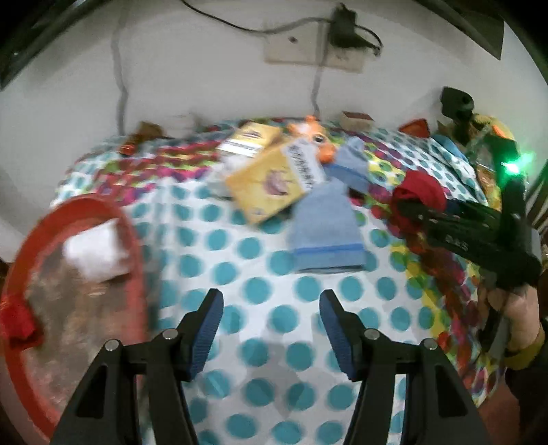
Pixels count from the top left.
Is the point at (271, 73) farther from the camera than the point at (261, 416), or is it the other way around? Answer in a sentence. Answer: The point at (271, 73) is the farther one.
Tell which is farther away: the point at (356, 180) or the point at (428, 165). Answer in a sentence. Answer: The more distant is the point at (428, 165).
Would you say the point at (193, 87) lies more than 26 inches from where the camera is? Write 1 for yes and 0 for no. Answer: 0
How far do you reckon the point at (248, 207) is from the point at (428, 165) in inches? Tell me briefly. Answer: Around 14.5 inches, point to point.
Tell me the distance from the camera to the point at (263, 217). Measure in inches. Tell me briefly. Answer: Around 8.0 inches.
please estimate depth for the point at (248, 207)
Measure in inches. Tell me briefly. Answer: Roughly 7.7 inches from the viewpoint.
